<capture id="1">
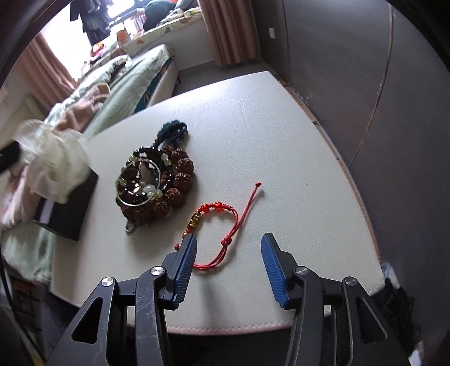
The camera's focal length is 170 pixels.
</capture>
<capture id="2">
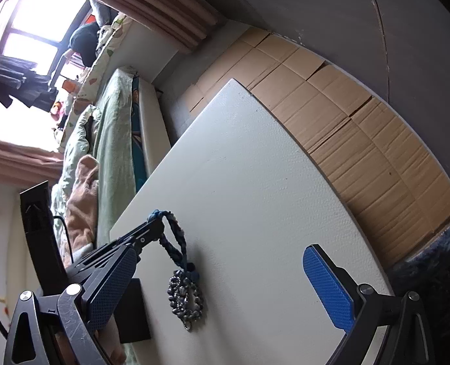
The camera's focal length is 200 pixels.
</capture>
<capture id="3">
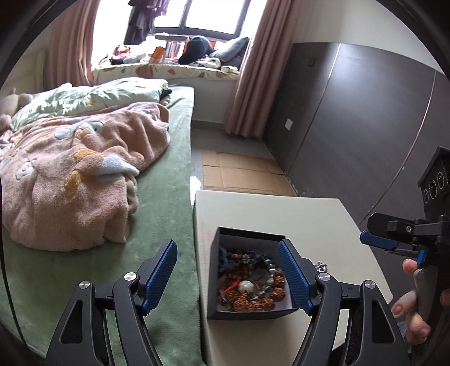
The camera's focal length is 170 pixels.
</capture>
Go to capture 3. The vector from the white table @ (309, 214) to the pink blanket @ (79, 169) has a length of 475mm.
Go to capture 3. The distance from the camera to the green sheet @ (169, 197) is 325mm.
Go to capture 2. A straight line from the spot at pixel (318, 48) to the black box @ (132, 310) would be 969mm long.
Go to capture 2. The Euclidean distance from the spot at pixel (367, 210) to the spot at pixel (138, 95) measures 1296mm.
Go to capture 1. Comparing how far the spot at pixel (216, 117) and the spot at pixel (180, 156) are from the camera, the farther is the spot at pixel (216, 117).
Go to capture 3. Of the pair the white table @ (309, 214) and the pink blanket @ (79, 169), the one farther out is the white table.
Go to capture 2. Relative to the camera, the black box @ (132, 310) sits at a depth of 252mm.
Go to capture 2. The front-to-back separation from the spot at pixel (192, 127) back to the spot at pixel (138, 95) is 803mm.
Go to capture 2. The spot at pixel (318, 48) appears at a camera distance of 595mm.
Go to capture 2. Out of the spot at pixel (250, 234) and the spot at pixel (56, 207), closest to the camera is the spot at pixel (250, 234).
